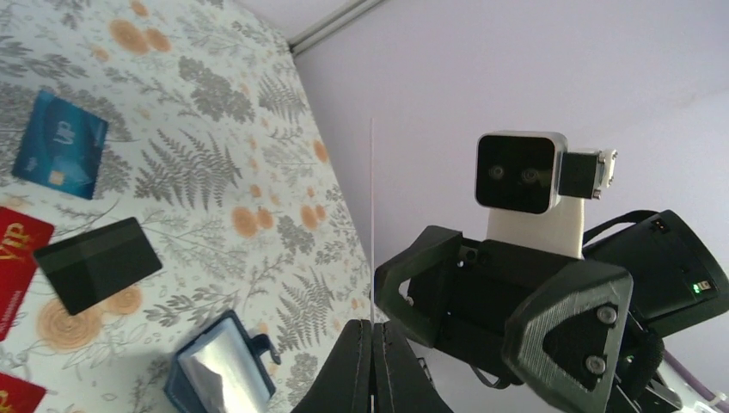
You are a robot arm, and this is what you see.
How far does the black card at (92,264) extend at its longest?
Maybe 8.0 cm.

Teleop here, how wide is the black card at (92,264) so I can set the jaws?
roughly 5.4 cm

